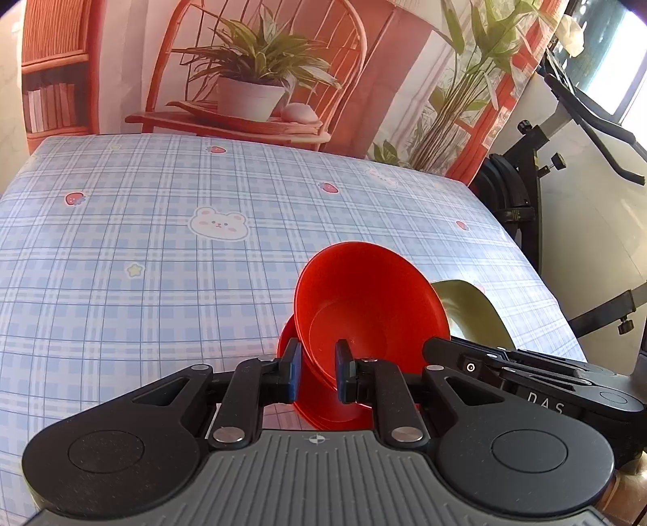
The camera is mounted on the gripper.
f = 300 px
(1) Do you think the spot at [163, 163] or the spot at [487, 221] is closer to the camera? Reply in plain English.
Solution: That's the spot at [163, 163].
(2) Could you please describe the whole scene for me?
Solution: A black and grey robot gripper is over a table covered with a blue and white checked cloth, with red bowl-shaped dishes and a greenish-gold one near its jaws. Behind the table is a printed backdrop showing a chair, potted plants and a bookshelf. Black exercise equipment and part of another robot arm are visible on the right.
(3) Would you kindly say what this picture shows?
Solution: It shows a robot gripper at a table with a checked cloth and a few colourful dishes, in front of a printed backdrop.
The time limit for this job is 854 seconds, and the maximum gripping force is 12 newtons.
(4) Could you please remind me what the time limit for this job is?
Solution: The time limit for this job is 854 seconds.
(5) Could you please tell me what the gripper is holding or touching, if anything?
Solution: Possibly a red bowl; contact is unclear.
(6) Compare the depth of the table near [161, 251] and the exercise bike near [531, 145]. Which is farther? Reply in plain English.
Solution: The exercise bike lies farther out.
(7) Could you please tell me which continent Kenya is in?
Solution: Kenya is in Africa.
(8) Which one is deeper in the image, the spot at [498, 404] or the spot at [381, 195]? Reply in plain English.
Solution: The spot at [381, 195] is further.
